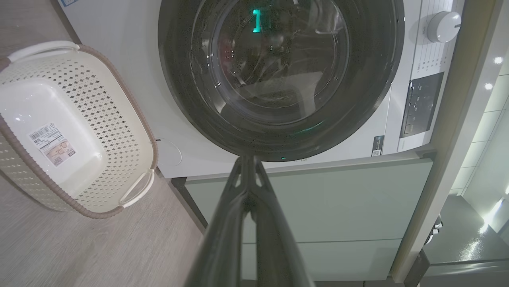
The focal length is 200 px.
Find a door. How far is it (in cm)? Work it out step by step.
Position in the image: (179, 80)
Endpoints: (167, 80), (392, 80)
Size in pixels = 392 - 167 = 225 px
Actual size ~ 48.9 cm
Distance = focal length * actual size / size in pixels = 200 * 48.9 / 225 = 43.5 cm
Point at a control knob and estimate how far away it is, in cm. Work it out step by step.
Position in the image: (443, 26)
Endpoints: (427, 26), (459, 27)
Size in pixels = sqrt((459 - 427)**2 + (27 - 26)**2) = 32 px
Actual size ~ 6.2 cm
Distance = focal length * actual size / size in pixels = 200 * 6.2 / 32 = 38.8 cm
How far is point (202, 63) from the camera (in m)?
0.441
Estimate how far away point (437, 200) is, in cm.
57.3
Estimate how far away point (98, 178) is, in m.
0.465
